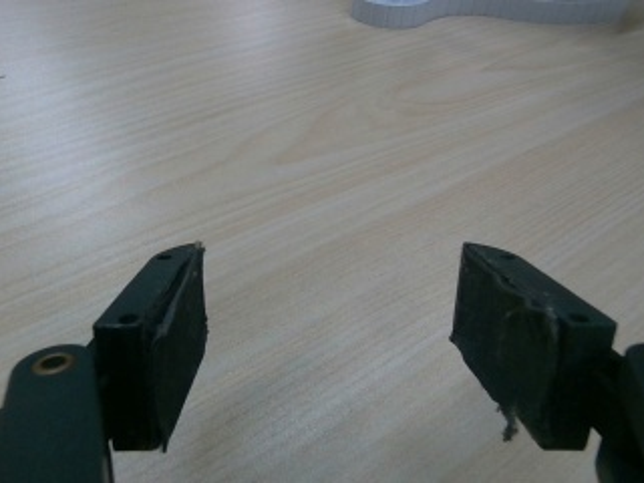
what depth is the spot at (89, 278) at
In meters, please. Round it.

0.14 meters

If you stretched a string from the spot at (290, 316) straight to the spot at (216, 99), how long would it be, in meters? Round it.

0.14 meters

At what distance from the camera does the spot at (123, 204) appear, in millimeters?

170 millimeters

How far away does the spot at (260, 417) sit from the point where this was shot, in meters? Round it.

0.12 meters

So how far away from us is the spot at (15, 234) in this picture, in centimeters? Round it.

15 centimeters

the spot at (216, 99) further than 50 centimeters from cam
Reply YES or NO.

NO

